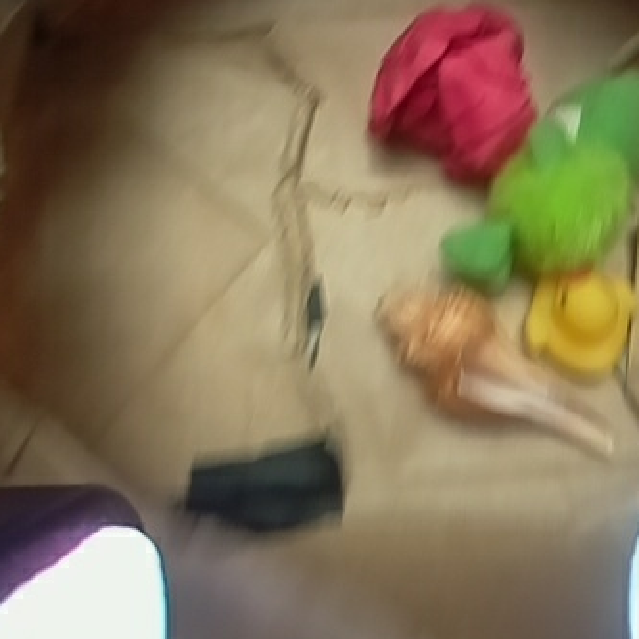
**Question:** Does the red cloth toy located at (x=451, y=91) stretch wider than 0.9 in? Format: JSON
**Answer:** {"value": true}

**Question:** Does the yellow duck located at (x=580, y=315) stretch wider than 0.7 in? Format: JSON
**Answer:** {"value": true}

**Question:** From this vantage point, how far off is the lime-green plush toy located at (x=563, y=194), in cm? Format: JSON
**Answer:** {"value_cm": 17.5}

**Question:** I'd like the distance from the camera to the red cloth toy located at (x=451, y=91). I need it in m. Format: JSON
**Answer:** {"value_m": 0.179}

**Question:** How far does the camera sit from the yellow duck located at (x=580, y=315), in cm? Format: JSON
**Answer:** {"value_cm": 18.6}

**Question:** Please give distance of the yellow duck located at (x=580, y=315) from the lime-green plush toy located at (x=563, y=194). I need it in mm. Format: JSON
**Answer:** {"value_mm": 37}

